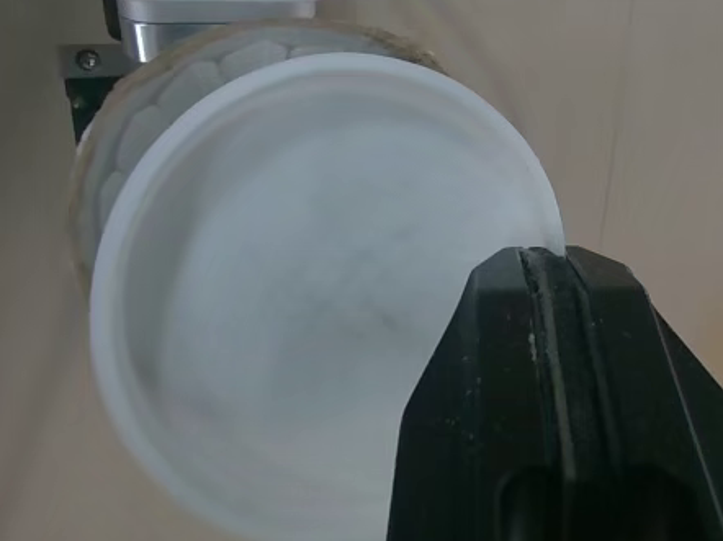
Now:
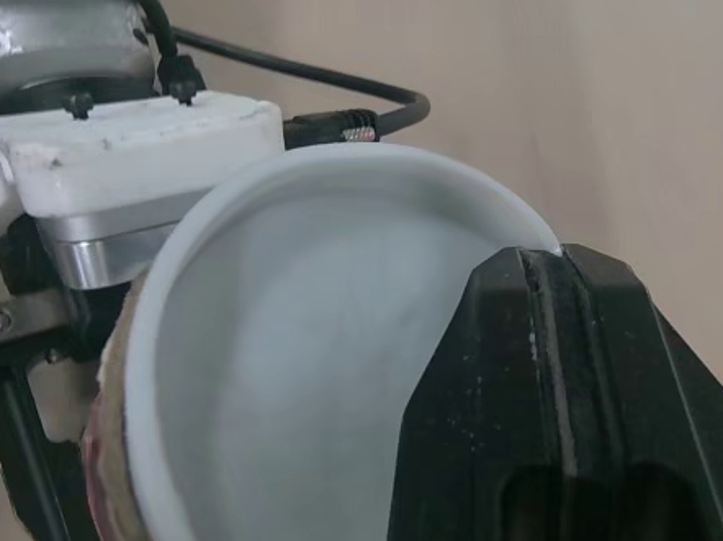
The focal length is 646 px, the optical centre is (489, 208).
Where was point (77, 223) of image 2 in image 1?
[136, 6]
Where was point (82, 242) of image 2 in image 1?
[140, 23]
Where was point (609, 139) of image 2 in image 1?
[713, 17]
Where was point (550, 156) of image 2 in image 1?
[642, 19]
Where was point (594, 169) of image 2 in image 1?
[684, 44]
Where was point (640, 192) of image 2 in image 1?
out of view
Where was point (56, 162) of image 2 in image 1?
out of view
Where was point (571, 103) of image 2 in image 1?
out of view
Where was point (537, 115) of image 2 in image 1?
out of view
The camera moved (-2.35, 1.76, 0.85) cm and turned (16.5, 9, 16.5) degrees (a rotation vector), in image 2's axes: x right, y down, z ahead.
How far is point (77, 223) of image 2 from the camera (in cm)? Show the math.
Same point in image 1: (136, 6)
Lens distortion: small
With the camera's turn undone = (136, 6) rotated by (-16.5, -9, -16.5) degrees = (-18, 316)
Parallax in x = -18 - 77 = -95 px
Pixels from centre = -18 - 489 = -507 px
Depth = (focal length * move right - pixels from centre * move ahead) / parallax = (646 * (-2.35) - (-507) * 0.85) / (-95) = (-1518.1 - (-430.95)) / (-95) = -1087.15 / (-95) = 11.4 cm
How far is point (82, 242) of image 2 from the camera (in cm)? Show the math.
Same point in image 1: (140, 23)
Lens distortion: small
With the camera's turn undone = (140, 23) rotated by (-16.5, -9, -16.5) degrees = (-11, 333)
Parallax in x = -11 - 82 = -93 px
Pixels from centre = -11 - 489 = -500 px
Depth = (focal length * move right - pixels from centre * move ahead) / parallax = (646 * (-2.35) - (-500) * 0.85) / (-93) = (-1518.1 - (-425)) / (-93) = -1093.1 / (-93) = 11.8 cm
